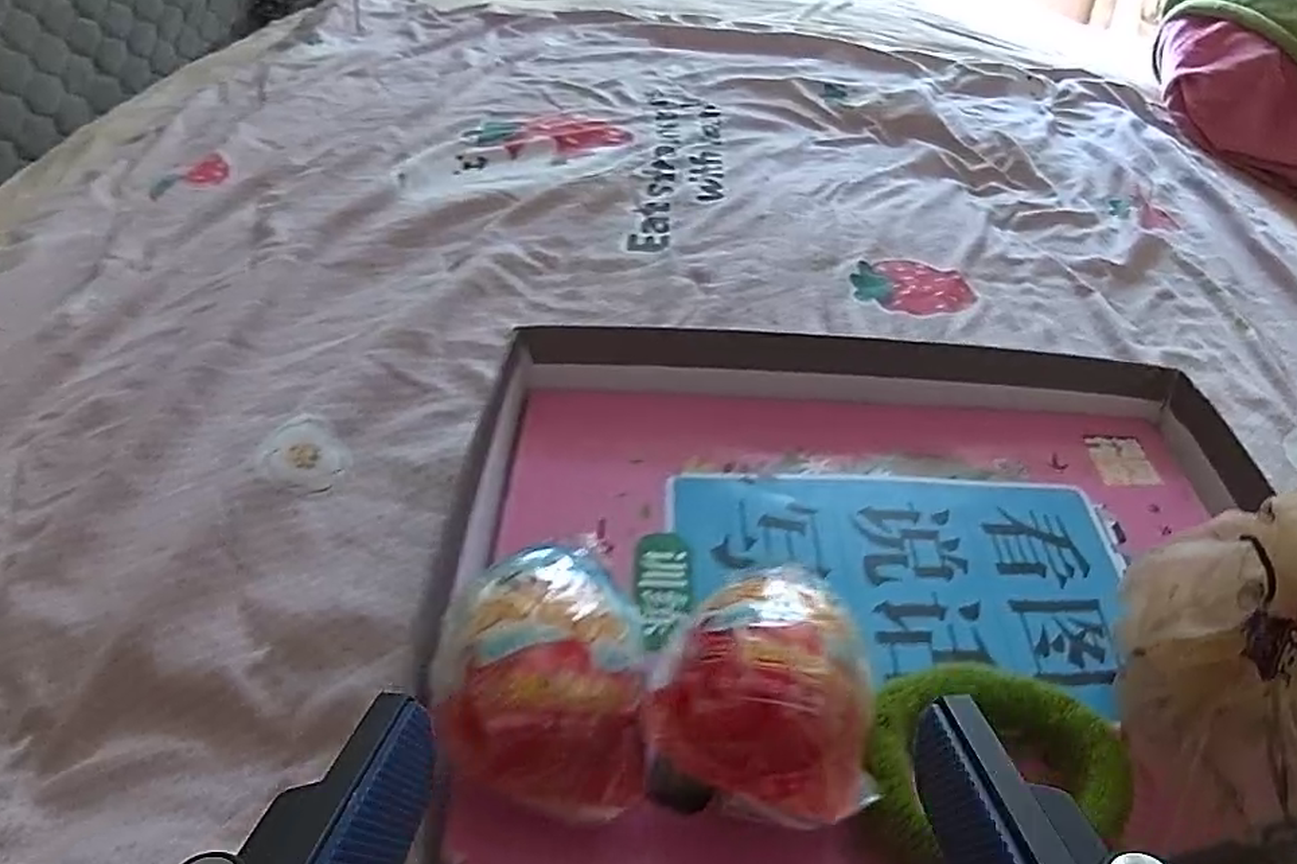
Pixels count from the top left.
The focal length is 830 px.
### If fog creeps into the image from the bottom edge, which of the beige drawstring pouch or the pink book is swallowed first?
The beige drawstring pouch

### Suppose an object were set at the exact midpoint of the pink book and the beige drawstring pouch. Would it show up right of the pink book in the image?
Yes

### With the least rotation, the arm should get the beige drawstring pouch off the edge of the image. Should the camera yaw right or left?
Left

